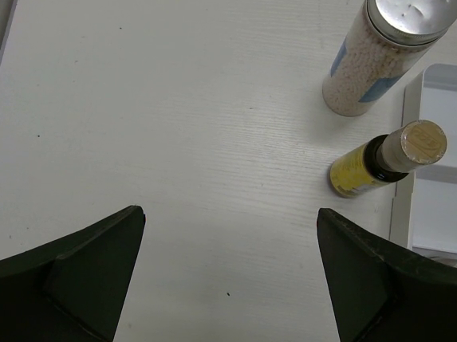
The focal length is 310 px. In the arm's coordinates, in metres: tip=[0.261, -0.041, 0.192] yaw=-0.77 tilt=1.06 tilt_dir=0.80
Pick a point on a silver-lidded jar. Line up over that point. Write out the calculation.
Silver-lidded jar: at (400, 21)
Spot straight below the gripper: (235, 226)
Offset right in the image: about 0.107 m
Offset up in the image: about 0.126 m
Image right, in the arm's axes = (cos(yaw), sin(yaw)) = (cos(-0.77), sin(-0.77)) = (0.718, -0.696)
Image up, in the arm's axes = (-sin(yaw), cos(yaw)) = (0.696, 0.718)
Move = offset right * image right + offset up * image up = 0.107 * (0.718, -0.696) + 0.126 * (0.696, 0.718) = (0.165, 0.016) m
Target = tip + move = (0.261, -0.041) + (0.165, 0.016) = (0.426, -0.025) m
Distance to move = sqrt(0.165^2 + 0.016^2) = 0.166 m
Lined up to begin with (within 0.02 m)? 0.166 >= 0.02, so no
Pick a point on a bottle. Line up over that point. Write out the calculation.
Bottle: at (379, 163)
Spot straight below the gripper: (235, 226)
Offset right in the image: about 0.102 m
Offset up in the image: about 0.040 m
Image right, in the arm's axes = (cos(yaw), sin(yaw)) = (cos(-0.77), sin(-0.77)) = (0.718, -0.696)
Image up, in the arm's axes = (-sin(yaw), cos(yaw)) = (0.696, 0.718)
Move = offset right * image right + offset up * image up = 0.102 * (0.718, -0.696) + 0.040 * (0.696, 0.718) = (0.101, -0.042) m
Target = tip + move = (0.261, -0.041) + (0.101, -0.042) = (0.362, -0.083) m
Distance to move = sqrt(0.101^2 + (-0.042)^2) = 0.109 m
Lined up to begin with (within 0.02 m)? 0.109 >= 0.02, so no
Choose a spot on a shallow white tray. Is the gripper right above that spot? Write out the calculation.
Shallow white tray: at (447, 206)
Spot straight below the gripper: (235, 226)
Offset right in the image: about 0.217 m
Offset up in the image: about 0.021 m
Image right, in the arm's axes = (cos(yaw), sin(yaw)) = (cos(-0.77), sin(-0.77)) = (0.718, -0.696)
Image up, in the arm's axes = (-sin(yaw), cos(yaw)) = (0.696, 0.718)
Move = offset right * image right + offset up * image up = 0.217 * (0.718, -0.696) + 0.021 * (0.696, 0.718) = (0.170, -0.136) m
Target = tip + move = (0.261, -0.041) + (0.170, -0.136) = (0.431, -0.177) m
Distance to move = sqrt(0.170^2 + (-0.136)^2) = 0.218 m
Lined up (within 0.02 m)? 0.218 >= 0.02, so no
